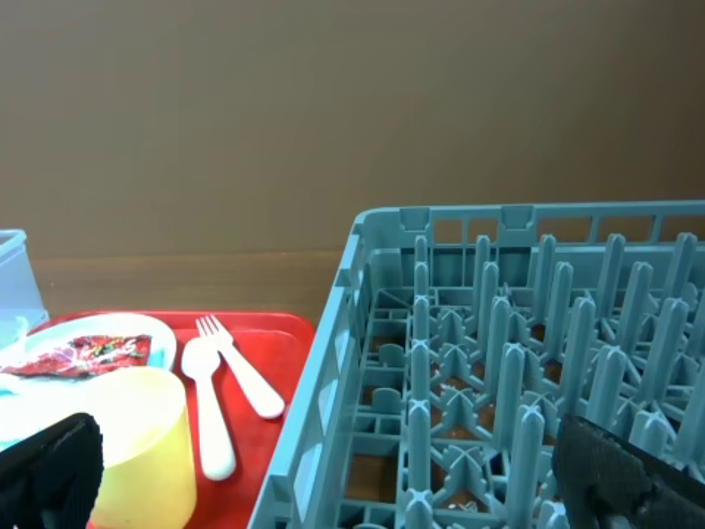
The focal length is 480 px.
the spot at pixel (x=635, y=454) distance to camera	7.6 cm
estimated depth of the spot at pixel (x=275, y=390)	38.7 cm
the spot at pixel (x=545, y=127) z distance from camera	56.3 cm
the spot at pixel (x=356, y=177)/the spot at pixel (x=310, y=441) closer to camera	the spot at pixel (x=310, y=441)
